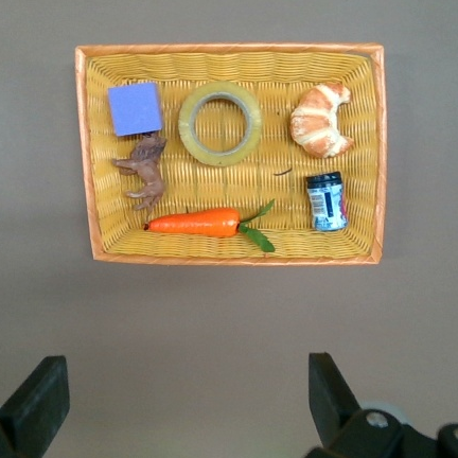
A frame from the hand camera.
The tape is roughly 11.1 cm across.
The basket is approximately 39.2 cm in width.
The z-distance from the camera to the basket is 55.6 cm.
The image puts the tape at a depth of 55.4 cm.
